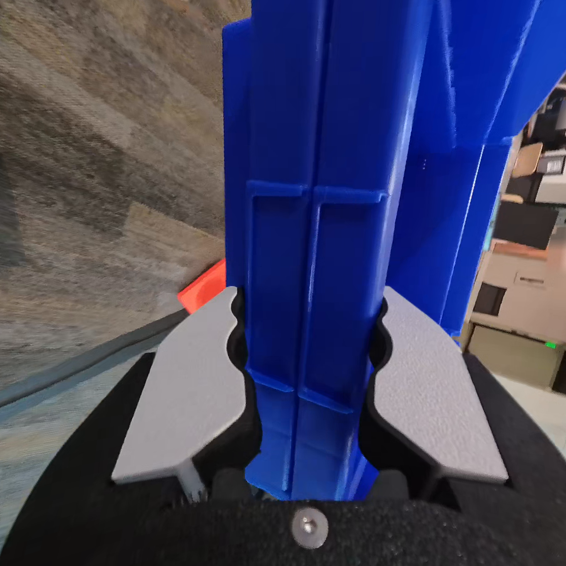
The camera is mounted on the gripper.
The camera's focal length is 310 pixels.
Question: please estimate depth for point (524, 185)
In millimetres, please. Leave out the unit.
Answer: 3998

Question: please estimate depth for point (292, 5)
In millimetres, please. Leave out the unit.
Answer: 93

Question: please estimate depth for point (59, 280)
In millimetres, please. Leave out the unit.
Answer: 1145

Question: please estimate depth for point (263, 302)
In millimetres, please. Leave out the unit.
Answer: 122

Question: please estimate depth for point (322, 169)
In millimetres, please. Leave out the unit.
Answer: 99

